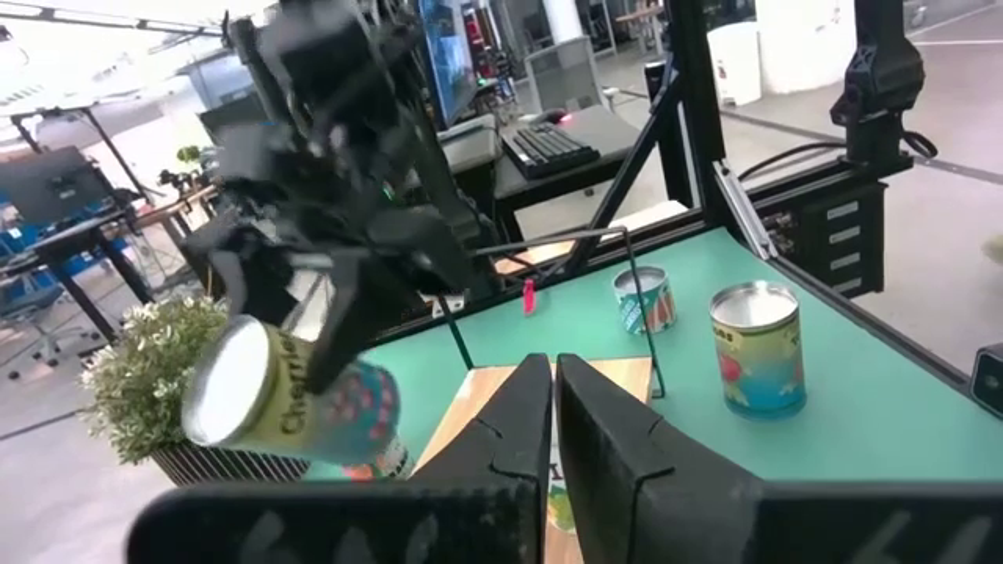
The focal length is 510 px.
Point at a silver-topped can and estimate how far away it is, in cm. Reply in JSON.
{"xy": [253, 409], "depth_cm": 24.4}
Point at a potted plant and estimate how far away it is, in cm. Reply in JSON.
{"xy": [137, 375], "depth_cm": 45.4}
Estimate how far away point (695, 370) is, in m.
0.504
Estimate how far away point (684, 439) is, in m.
0.069
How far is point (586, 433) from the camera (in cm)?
7.7
